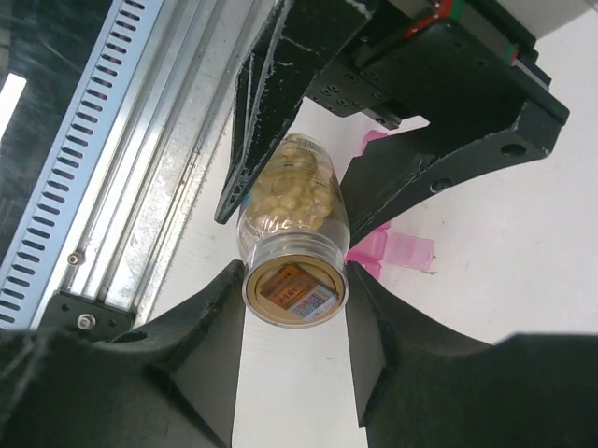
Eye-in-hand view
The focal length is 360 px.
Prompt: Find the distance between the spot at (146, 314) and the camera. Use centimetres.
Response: 31.8 cm

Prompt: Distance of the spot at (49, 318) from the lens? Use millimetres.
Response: 302 mm

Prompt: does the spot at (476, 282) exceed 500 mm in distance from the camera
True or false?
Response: false

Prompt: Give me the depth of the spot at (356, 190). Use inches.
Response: 7.2 in

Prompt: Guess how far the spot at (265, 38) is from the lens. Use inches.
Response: 5.7 in

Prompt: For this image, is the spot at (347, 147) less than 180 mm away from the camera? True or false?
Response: false

